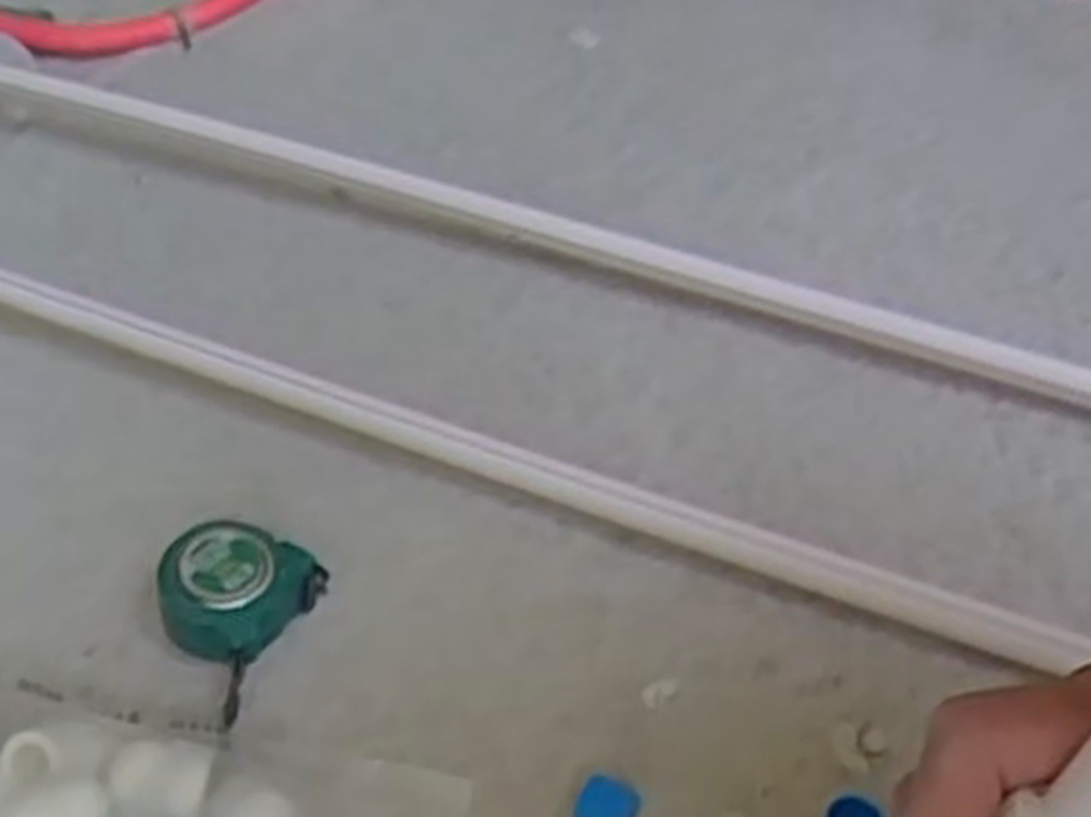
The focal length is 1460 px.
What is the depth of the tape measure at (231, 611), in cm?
68.0
